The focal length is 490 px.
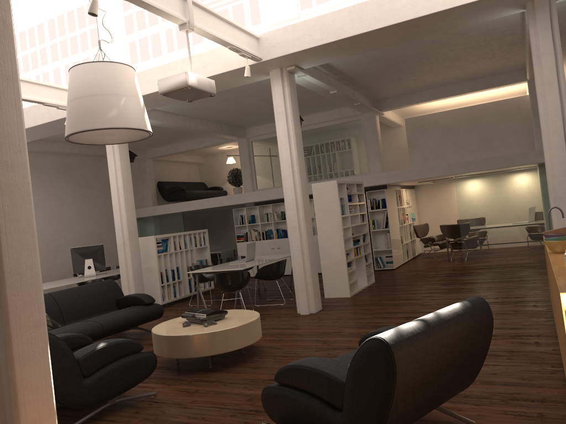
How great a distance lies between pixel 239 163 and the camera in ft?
73.8

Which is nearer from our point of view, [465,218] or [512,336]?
[512,336]

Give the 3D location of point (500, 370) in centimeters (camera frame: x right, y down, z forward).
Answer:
(245, 178, 552)

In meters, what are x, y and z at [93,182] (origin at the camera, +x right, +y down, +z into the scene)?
(-6.86, -1.07, 17.75)

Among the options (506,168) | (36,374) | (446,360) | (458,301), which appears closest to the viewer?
(446,360)

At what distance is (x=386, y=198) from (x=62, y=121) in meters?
9.32

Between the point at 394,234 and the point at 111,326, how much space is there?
9548 millimetres

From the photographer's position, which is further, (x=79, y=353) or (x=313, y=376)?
(x=79, y=353)

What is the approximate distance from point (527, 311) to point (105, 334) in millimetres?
7060

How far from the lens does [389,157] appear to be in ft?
63.6

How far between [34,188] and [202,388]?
1213 cm

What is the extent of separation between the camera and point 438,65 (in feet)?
40.4

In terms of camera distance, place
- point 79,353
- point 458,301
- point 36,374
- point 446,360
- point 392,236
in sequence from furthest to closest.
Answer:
point 392,236 > point 458,301 > point 79,353 > point 36,374 > point 446,360

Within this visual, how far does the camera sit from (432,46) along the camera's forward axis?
35.1ft

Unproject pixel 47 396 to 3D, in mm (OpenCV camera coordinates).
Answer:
(-2133, 1673, 4436)

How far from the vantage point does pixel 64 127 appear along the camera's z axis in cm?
1286

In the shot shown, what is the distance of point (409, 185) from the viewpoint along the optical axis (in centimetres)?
1821

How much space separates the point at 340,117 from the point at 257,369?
11053mm

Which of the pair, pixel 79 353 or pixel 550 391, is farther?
pixel 79 353

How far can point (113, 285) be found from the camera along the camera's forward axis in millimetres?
10099

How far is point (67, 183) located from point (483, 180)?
13.3 m

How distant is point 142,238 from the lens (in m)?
12.9

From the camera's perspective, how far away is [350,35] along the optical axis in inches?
334
